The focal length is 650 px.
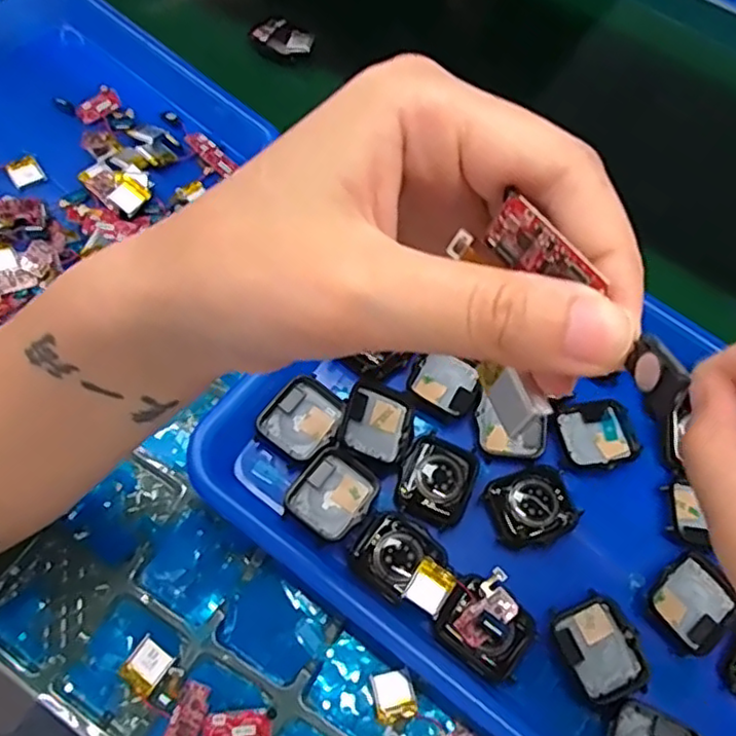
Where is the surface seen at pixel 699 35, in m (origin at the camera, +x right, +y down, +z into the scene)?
(0.574, -0.575, 1.129)

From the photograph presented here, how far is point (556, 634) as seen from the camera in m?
0.31

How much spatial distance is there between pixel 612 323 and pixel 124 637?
28.2 cm

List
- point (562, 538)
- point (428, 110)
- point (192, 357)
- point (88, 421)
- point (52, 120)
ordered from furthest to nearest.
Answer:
point (52, 120)
point (562, 538)
point (88, 421)
point (192, 357)
point (428, 110)

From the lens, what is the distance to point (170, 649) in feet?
1.01

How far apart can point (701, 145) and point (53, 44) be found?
1243mm

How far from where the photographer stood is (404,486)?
1.090 feet

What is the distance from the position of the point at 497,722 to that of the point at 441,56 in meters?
1.06

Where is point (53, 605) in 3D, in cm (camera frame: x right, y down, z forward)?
(-15.3, 11.6, 31.8)

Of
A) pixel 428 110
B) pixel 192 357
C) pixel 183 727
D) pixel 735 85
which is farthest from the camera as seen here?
pixel 735 85

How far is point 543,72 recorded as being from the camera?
3.851 feet

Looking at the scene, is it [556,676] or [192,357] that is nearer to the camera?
[192,357]

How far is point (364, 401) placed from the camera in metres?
0.34

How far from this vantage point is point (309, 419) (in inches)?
13.77

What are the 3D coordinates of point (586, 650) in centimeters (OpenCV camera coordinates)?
(10.4, 13.4, 31.0)

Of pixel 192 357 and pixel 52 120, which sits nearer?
pixel 192 357

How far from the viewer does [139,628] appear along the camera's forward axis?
31.0 centimetres

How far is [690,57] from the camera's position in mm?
1164

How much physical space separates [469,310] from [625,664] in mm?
260

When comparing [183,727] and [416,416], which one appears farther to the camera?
[416,416]

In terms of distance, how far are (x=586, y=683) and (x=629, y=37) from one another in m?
1.14

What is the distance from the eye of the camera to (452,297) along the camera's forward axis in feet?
0.39

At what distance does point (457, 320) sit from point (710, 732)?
0.936 ft
